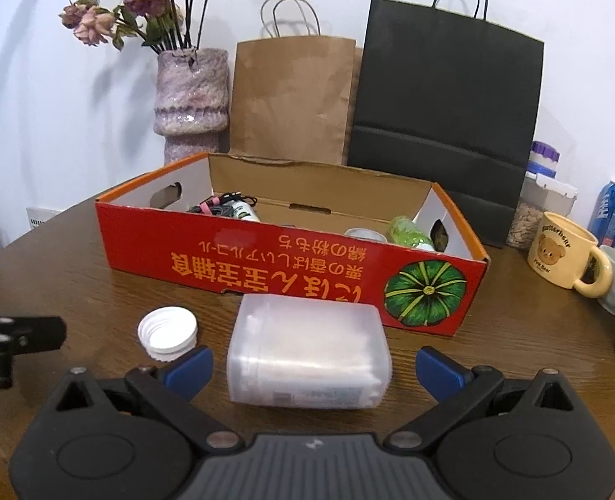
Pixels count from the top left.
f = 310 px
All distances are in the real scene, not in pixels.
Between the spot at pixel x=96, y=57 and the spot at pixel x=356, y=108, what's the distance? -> 0.695 meters
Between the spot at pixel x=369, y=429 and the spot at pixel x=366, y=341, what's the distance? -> 0.057 meters
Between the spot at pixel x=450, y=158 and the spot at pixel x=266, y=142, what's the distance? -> 0.282 meters
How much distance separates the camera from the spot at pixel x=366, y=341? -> 0.142 meters
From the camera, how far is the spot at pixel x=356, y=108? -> 0.387 meters
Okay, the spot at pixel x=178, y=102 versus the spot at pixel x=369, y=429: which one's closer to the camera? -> The spot at pixel x=369, y=429
